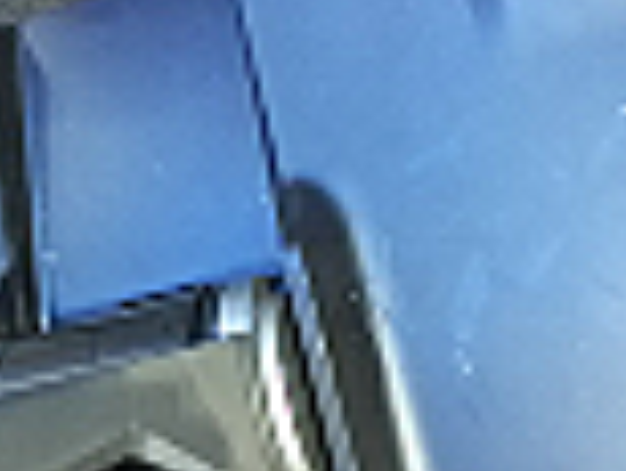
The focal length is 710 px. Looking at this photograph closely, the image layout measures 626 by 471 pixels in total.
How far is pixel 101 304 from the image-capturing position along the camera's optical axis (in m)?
0.45

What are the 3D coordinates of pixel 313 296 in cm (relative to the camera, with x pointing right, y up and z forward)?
(-0.1, -3.3, 38.4)

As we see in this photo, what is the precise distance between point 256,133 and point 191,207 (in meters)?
0.06

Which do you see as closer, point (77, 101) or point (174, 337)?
point (174, 337)

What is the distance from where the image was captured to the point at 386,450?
37.0 cm

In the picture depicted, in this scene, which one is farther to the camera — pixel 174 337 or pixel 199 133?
pixel 199 133

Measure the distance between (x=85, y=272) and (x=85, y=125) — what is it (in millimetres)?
103

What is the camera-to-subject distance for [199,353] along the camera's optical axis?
0.28 metres

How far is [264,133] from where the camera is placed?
1.412 ft

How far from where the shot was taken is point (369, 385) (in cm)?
37.8

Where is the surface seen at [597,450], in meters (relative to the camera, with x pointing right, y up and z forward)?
(0.136, -0.105, 0.351)

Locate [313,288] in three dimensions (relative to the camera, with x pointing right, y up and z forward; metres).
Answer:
(-0.001, -0.029, 0.390)

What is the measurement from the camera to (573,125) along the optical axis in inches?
15.01

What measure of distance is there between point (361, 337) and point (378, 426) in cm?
4.8

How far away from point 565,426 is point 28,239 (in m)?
0.35

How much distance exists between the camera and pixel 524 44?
0.39 metres

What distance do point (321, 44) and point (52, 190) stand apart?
20.7 centimetres

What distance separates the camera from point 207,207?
1.477 feet

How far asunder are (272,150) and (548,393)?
7.85 inches

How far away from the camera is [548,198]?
37.8cm
